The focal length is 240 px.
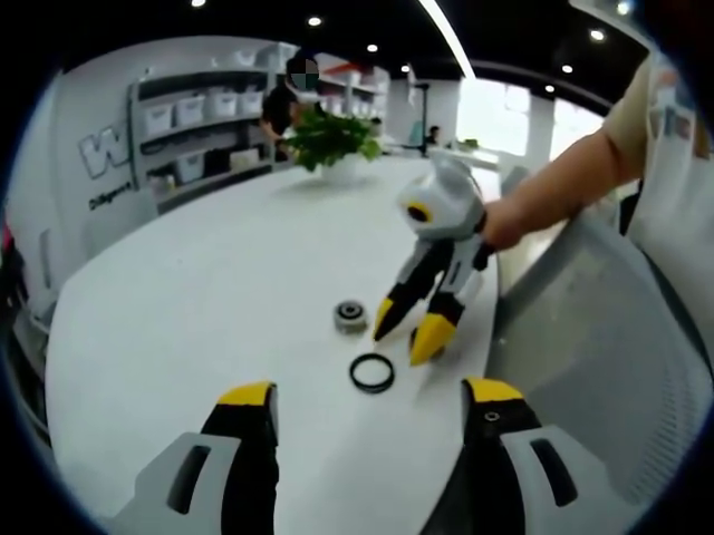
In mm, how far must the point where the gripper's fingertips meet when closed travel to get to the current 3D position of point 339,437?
106

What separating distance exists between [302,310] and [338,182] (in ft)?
2.211

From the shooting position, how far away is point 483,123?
3841 mm

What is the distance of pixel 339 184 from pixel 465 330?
0.746 m

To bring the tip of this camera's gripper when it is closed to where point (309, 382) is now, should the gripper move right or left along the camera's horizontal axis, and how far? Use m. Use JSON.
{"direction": "left", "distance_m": 0.060}

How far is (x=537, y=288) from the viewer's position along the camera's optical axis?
0.882 feet

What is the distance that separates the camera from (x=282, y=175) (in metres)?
1.134

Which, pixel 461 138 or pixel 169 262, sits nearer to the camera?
pixel 169 262

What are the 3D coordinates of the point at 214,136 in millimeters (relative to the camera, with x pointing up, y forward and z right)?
(1525, 1903, -1662)

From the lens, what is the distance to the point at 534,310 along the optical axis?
0.260m

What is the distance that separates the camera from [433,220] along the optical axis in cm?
22.1

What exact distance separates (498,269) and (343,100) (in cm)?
363.6

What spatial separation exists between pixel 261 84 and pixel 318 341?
301.8 centimetres

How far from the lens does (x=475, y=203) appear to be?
210mm

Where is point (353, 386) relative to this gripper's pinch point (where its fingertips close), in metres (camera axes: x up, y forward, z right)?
(-0.053, 0.104, -0.016)

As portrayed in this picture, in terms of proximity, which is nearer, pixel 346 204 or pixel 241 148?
pixel 346 204

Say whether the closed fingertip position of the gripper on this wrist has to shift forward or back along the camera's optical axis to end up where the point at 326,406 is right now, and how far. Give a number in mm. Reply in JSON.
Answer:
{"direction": "forward", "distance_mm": 84}

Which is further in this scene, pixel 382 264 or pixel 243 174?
pixel 243 174

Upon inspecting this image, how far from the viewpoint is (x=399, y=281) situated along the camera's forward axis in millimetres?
269

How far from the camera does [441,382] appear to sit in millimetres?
220

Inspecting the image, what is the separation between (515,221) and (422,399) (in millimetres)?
221

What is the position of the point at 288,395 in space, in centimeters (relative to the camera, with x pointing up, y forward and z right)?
(-12.0, 20.7, -7.7)

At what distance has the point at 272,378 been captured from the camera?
221 mm

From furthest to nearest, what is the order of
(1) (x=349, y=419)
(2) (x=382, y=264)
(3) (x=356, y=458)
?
(2) (x=382, y=264)
(1) (x=349, y=419)
(3) (x=356, y=458)

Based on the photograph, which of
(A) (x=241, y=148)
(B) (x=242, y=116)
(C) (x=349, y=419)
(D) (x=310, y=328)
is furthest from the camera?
(A) (x=241, y=148)

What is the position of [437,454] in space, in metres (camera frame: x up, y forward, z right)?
(-0.157, 0.157, 0.063)

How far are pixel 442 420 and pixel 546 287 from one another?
221mm
